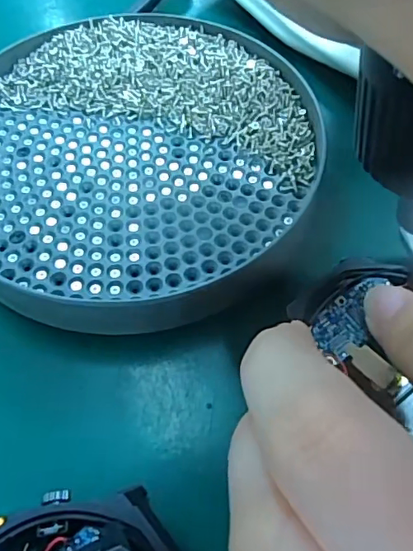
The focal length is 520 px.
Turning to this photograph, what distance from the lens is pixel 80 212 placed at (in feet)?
0.473

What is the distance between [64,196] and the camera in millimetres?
147

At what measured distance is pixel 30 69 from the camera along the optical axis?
0.546 feet

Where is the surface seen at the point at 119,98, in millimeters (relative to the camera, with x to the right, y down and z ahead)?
(-30, -59, 163)

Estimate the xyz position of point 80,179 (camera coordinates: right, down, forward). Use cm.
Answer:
(-3.8, -2.9, 15.0)

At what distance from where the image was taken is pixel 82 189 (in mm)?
149

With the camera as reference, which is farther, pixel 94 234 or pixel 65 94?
pixel 65 94

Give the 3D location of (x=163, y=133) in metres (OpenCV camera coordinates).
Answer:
(-0.014, -0.046, 0.160)

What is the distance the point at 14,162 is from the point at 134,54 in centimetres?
5.5

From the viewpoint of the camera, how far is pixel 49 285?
0.132 m

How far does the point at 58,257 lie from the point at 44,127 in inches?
2.01

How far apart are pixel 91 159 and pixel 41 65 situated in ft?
0.142

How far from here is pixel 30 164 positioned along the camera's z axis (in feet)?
0.501

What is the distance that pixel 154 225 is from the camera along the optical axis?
143 millimetres

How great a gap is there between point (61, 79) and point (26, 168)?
0.036m

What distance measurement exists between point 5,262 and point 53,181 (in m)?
0.029

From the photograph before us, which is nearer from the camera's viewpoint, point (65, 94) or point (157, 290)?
point (157, 290)

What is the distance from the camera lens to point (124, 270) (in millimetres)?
135

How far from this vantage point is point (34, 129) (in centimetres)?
16.1
